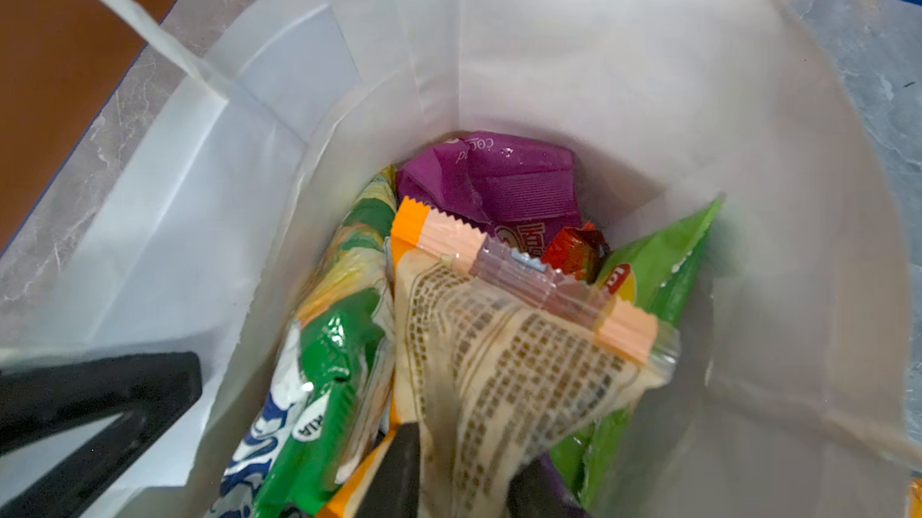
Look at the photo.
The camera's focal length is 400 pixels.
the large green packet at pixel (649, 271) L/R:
Right.
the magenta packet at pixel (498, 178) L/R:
Right.
